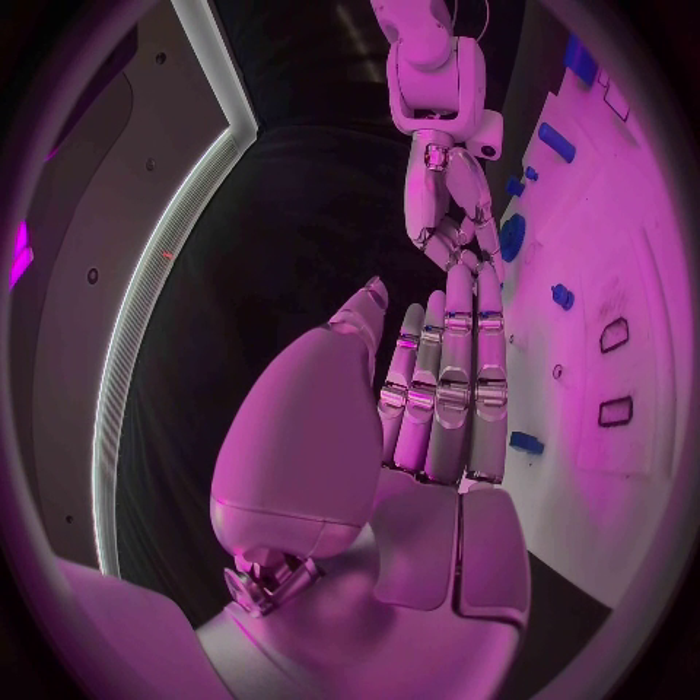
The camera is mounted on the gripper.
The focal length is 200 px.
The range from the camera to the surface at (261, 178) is 86.9 cm.
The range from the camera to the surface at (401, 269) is 67.0 cm.
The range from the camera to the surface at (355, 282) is 67.7 cm.
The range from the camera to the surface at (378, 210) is 73.1 cm.
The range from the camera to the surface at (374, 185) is 76.2 cm.
